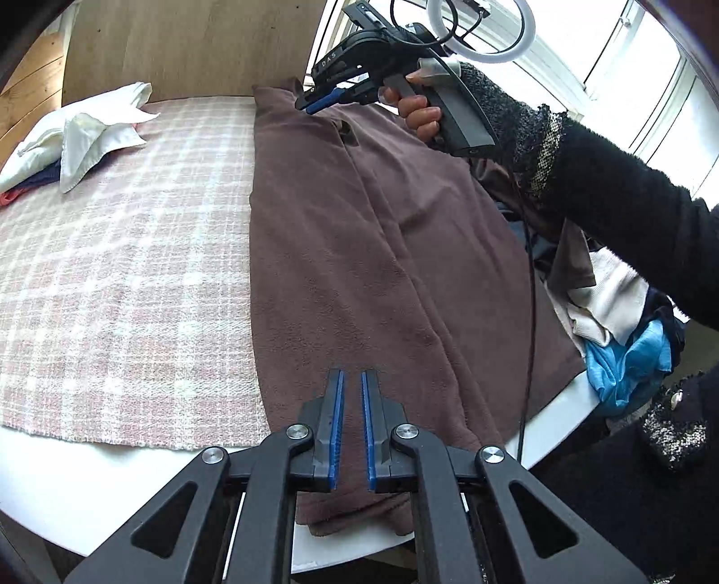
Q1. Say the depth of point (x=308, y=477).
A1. Approximately 6.3 centimetres

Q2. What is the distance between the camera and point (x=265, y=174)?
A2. Approximately 21.5 centimetres

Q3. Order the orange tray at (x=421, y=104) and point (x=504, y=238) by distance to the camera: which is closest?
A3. Not visible

